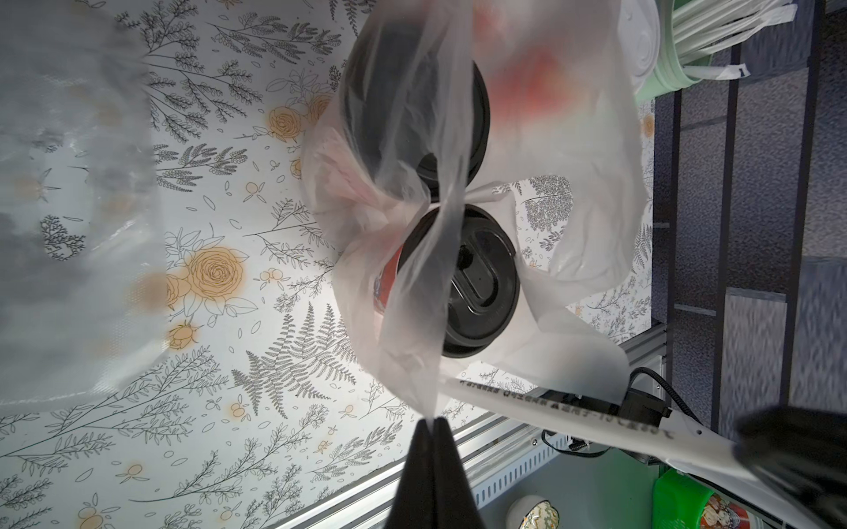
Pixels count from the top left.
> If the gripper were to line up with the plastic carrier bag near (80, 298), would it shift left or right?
left
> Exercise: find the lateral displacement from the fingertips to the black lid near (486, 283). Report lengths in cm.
3.5 centimetres right
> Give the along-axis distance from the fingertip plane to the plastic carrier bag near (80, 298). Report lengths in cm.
12.5 centimetres
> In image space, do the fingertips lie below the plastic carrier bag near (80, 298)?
yes
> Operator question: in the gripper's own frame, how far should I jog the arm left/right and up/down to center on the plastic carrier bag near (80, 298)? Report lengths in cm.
25.9 centimetres left; 3.4 centimetres down
